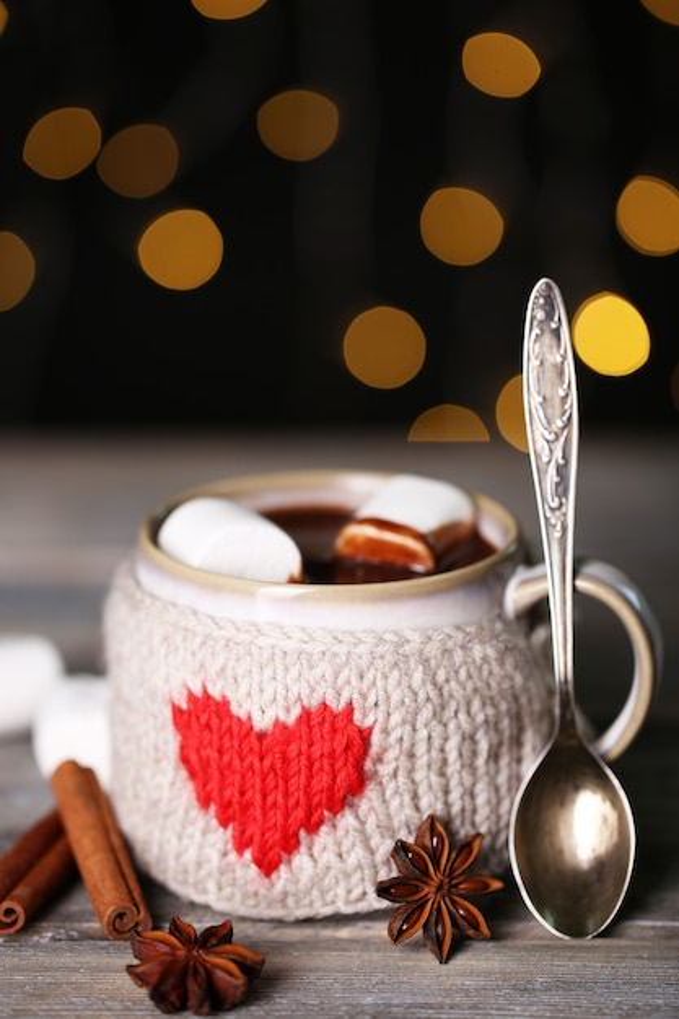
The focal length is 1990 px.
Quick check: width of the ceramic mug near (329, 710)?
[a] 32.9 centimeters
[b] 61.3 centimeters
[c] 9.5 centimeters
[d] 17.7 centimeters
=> c
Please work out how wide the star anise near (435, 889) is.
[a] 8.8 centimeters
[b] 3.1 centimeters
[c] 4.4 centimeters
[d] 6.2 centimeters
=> b
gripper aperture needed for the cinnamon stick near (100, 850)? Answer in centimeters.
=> 1.2 centimeters.
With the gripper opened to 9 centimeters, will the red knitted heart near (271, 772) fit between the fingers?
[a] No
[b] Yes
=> b
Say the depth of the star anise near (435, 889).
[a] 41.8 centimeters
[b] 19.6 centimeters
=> a
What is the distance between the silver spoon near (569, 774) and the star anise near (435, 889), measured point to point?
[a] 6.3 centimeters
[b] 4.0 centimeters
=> b
